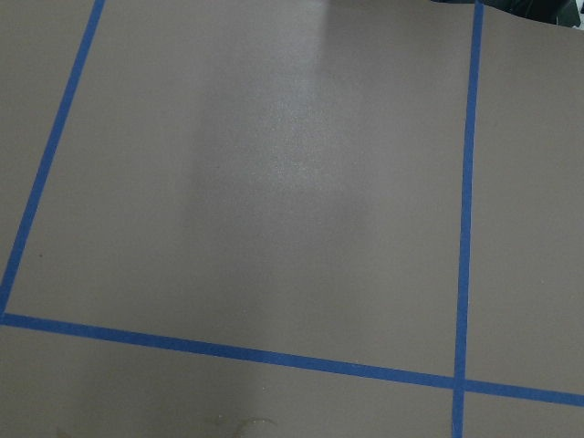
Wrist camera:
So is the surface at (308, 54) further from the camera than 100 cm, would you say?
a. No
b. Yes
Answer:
a. No
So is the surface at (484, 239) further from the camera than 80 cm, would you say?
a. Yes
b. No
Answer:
b. No
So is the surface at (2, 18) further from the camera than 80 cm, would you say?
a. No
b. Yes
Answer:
a. No
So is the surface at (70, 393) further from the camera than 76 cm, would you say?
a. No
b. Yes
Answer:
a. No
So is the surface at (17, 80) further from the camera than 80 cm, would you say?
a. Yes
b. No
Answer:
b. No
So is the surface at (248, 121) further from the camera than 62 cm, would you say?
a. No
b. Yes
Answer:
a. No
